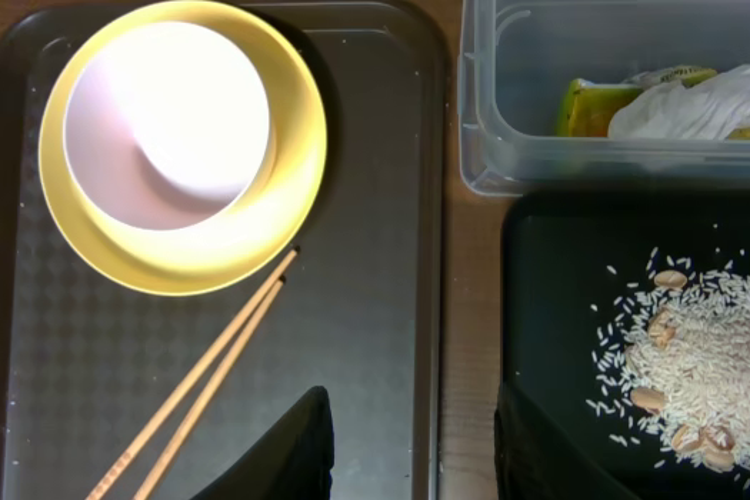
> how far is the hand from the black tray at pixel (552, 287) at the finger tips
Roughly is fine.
Approximately 21 cm.
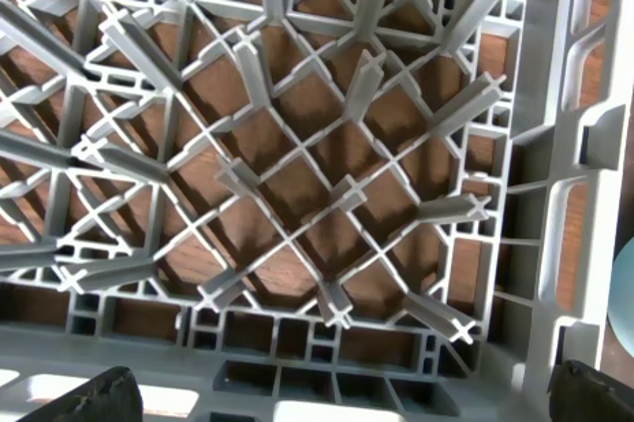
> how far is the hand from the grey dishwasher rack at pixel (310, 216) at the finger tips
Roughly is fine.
Approximately 18 cm.
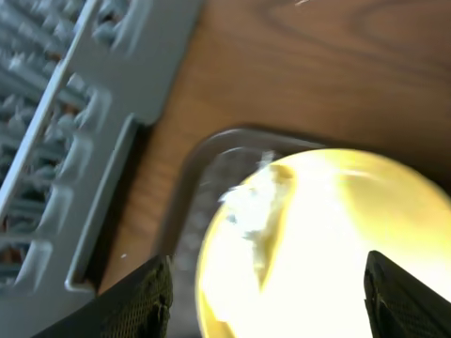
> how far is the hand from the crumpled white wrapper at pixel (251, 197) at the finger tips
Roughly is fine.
Approximately 12 cm.
